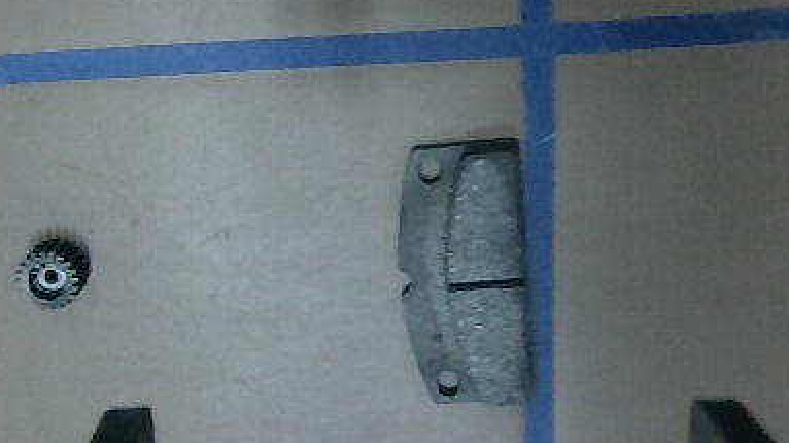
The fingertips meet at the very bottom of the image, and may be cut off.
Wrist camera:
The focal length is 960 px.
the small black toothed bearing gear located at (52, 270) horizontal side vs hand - left
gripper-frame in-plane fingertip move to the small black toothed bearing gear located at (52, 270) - 11.4 cm left, 2.5 cm down
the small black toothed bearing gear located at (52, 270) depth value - 33.0 cm
